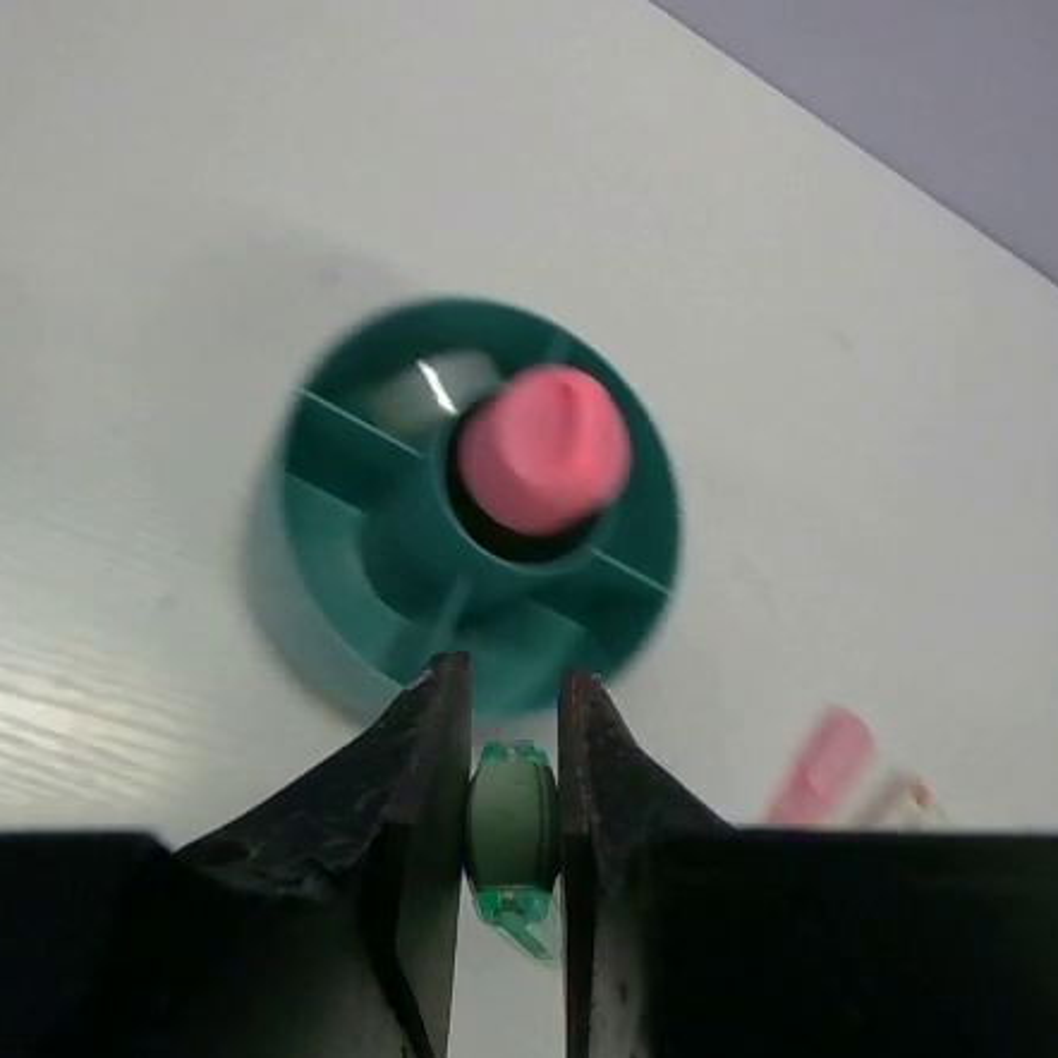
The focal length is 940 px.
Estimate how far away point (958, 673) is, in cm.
53.1
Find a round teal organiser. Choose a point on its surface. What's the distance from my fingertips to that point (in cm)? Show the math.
Where the fingertips would meet: at (514, 688), depth ≈ 14.9 cm
Round teal organiser: at (412, 580), depth ≈ 32.8 cm
Ahead = object depth - fingertip depth = 32.8 - 14.9 = 17.9 cm
Right of the fingertips ≈ -4.3 cm
Down from the fingertips ≈ -1.8 cm
Total distance = sqrt(ahead^2 + right^2 + down^2) = sqrt(17.9^2 + (-4.3)^2 + (-1.8)^2) = 18.5 cm
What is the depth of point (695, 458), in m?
0.483
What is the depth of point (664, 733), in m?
0.437
